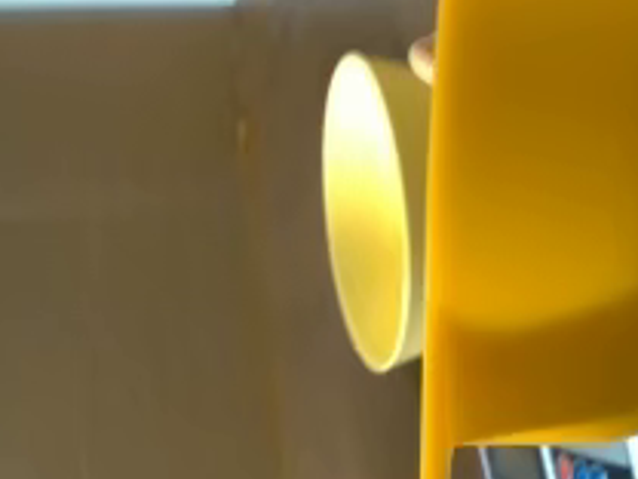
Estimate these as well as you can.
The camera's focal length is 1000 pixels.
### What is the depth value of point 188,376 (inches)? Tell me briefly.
45.1 inches from the camera.

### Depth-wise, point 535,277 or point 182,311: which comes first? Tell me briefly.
Point 535,277 sits closer.

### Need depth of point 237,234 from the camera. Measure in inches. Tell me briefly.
Estimated at 46.2 inches.

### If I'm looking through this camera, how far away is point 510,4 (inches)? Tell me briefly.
The camera is 3.4 inches from point 510,4.

